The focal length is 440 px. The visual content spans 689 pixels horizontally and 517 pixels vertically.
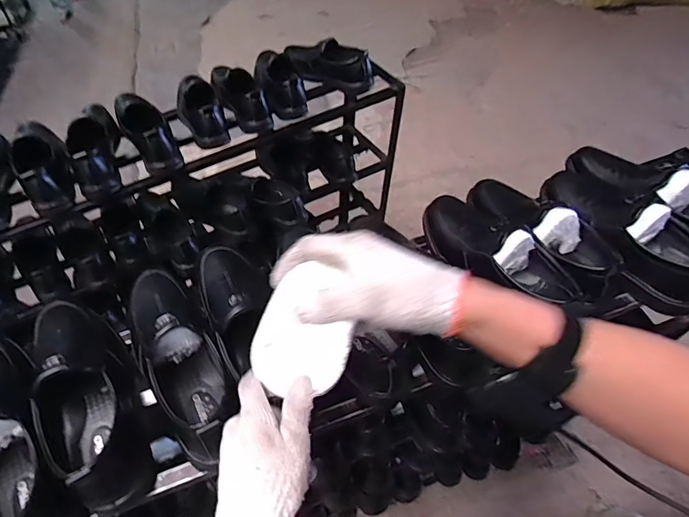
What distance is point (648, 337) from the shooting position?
0.364 meters

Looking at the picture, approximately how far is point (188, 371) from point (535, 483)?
4.846ft

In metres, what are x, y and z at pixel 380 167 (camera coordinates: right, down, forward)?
(0.102, -0.274, 1.374)

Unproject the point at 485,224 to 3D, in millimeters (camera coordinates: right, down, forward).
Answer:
(195, -47, 645)

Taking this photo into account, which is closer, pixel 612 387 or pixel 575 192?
pixel 612 387

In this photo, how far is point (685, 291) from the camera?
0.630 m

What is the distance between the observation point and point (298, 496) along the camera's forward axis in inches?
14.03

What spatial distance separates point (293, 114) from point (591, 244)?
27.05 inches

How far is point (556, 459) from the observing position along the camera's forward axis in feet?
5.220

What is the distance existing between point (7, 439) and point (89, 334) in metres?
0.144

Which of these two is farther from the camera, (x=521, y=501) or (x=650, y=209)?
(x=521, y=501)

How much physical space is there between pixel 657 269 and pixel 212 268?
60.8 centimetres

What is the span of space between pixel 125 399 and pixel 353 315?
31.9cm

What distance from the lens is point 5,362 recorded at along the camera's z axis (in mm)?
498

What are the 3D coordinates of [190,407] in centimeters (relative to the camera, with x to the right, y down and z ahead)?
(-18.5, 17.9, 50.2)

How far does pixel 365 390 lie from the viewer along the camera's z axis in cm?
53.0

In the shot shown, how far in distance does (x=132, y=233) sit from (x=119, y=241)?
37 millimetres

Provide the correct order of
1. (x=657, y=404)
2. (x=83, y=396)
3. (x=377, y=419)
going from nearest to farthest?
(x=657, y=404) → (x=83, y=396) → (x=377, y=419)

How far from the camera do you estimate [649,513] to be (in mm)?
1483

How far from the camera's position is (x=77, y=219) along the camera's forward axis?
106.1cm

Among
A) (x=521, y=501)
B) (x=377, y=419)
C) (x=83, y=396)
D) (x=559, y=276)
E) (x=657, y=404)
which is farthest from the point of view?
(x=521, y=501)

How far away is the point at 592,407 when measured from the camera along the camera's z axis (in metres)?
0.375

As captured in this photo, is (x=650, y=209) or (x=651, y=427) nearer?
(x=651, y=427)
